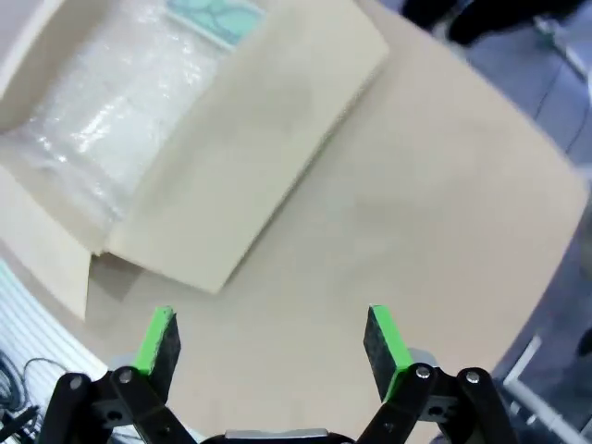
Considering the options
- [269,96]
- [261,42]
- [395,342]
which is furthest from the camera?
[269,96]

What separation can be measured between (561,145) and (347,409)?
61.33 inches

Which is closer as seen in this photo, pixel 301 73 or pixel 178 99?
pixel 301 73

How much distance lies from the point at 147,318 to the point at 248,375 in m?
0.142

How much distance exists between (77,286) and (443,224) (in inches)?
16.03

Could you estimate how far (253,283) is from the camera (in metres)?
0.369

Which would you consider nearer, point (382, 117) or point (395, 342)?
point (395, 342)

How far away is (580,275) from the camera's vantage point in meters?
1.226

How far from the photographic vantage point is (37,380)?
0.555m

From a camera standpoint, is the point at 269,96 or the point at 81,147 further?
the point at 81,147

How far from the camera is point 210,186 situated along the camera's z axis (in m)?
0.297

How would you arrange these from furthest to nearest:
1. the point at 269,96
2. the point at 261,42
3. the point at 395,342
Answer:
the point at 269,96 > the point at 261,42 > the point at 395,342

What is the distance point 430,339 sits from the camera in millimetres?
367

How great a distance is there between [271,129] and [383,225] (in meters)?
0.159

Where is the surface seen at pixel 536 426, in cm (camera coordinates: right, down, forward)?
(130.9, 108.2, 124.2)

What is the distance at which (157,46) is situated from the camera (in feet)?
1.128

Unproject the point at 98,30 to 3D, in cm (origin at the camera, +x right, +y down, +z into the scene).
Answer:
(-26.5, -26.5, 33.6)

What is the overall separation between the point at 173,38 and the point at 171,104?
0.289 feet

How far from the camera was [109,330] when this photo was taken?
380 millimetres

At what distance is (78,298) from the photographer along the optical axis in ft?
0.998

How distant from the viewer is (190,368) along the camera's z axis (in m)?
0.379

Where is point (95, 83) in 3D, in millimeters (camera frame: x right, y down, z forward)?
(-259, -186, 349)

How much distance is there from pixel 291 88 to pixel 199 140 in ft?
0.324
